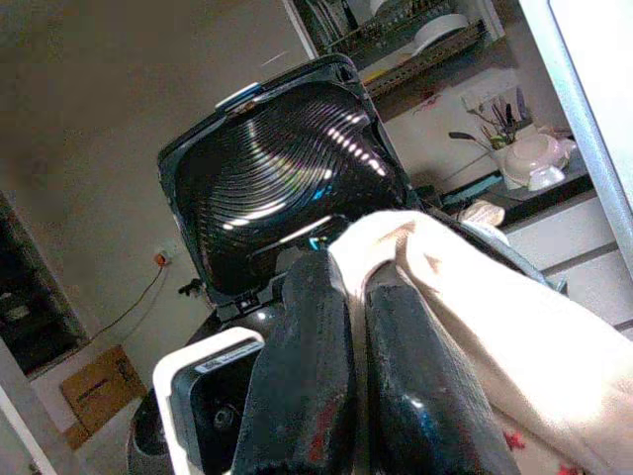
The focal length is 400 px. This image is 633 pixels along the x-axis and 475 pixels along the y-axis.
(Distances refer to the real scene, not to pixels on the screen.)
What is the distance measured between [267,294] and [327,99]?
1.268 feet

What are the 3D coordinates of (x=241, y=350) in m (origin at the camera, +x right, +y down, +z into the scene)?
(-0.030, 0.048, 0.162)

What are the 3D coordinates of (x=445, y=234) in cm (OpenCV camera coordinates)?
(3.1, 0.1, 9.6)

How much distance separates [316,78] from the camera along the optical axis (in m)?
0.744

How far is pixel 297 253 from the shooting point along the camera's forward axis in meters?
0.769

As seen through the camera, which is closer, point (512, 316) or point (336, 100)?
point (512, 316)

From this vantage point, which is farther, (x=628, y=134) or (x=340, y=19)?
(x=340, y=19)

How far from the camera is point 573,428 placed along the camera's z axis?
0.089 meters

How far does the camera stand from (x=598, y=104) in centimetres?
30.0

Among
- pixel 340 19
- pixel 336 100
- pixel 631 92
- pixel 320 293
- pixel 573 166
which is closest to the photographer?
pixel 320 293

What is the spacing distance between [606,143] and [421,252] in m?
0.301

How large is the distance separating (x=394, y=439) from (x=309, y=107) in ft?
2.412

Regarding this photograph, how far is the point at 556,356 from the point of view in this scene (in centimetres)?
9.2

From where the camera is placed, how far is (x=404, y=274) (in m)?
0.085

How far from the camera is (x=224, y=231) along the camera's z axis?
2.580ft

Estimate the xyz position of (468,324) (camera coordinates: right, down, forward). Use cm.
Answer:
(3.6, 2.2, 9.3)

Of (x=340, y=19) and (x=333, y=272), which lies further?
(x=340, y=19)

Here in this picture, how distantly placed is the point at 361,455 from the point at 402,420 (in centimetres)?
1.4

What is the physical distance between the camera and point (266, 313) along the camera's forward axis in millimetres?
759

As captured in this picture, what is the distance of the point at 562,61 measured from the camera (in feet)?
1.069

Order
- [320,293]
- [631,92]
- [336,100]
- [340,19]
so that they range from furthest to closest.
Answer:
1. [340,19]
2. [336,100]
3. [631,92]
4. [320,293]

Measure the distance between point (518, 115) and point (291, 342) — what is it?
1.445 metres

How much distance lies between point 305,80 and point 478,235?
1.365ft
